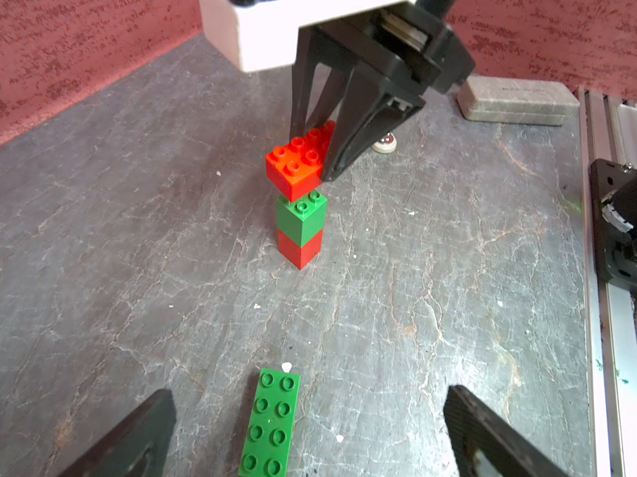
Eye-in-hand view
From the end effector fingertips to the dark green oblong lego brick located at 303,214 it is 15.1 centimetres.
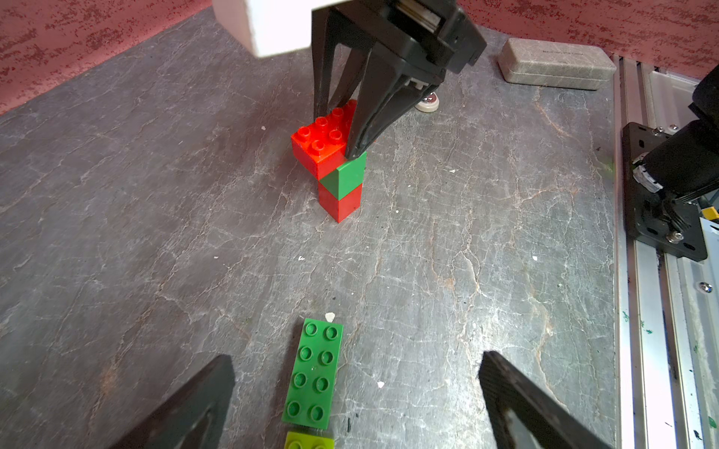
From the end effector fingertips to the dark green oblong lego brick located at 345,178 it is 15.0 centimetres.
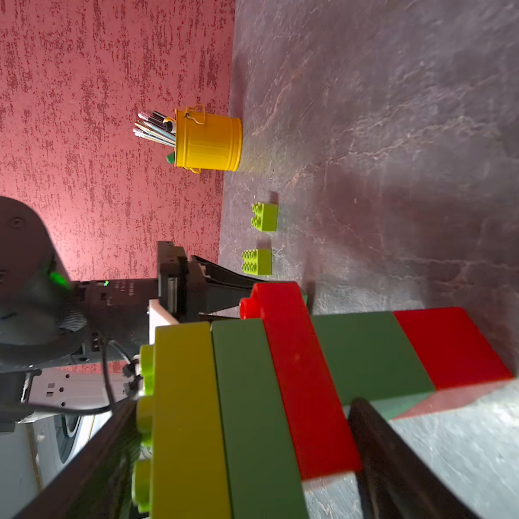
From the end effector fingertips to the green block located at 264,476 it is 2.0 centimetres.
